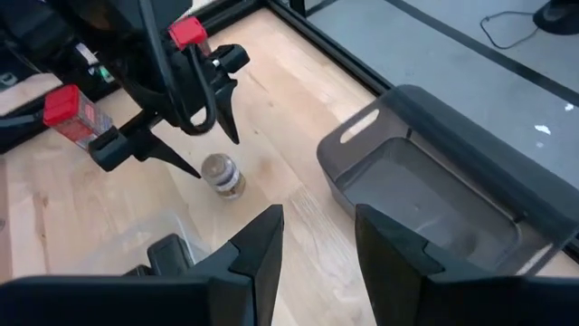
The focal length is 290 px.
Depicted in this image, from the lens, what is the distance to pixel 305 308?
296 millimetres

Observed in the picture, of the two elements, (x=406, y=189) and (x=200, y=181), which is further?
(x=200, y=181)

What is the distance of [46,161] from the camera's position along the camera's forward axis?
1.545ft

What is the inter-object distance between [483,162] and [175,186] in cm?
37.1

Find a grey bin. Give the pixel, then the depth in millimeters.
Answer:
(425, 181), 339 millimeters

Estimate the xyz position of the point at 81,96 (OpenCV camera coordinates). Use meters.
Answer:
(-0.309, -0.099, 0.428)

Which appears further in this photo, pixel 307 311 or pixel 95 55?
pixel 307 311

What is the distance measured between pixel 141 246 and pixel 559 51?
1.970 m

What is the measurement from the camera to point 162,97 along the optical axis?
0.250 meters

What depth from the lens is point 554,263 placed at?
275 millimetres

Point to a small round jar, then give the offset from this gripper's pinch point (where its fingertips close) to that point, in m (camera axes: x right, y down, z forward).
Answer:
(223,174), offset (-0.087, -0.006, 0.220)

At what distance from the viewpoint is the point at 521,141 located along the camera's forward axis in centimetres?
122.6

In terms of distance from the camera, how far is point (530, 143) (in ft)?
3.991

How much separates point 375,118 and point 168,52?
222 mm

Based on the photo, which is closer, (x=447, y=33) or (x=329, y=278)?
(x=329, y=278)

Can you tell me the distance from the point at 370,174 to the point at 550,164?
1238 millimetres

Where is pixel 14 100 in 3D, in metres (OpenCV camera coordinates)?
(-0.545, -0.124, 0.569)

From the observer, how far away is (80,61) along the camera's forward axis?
0.479m

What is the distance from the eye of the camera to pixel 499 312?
4.1cm
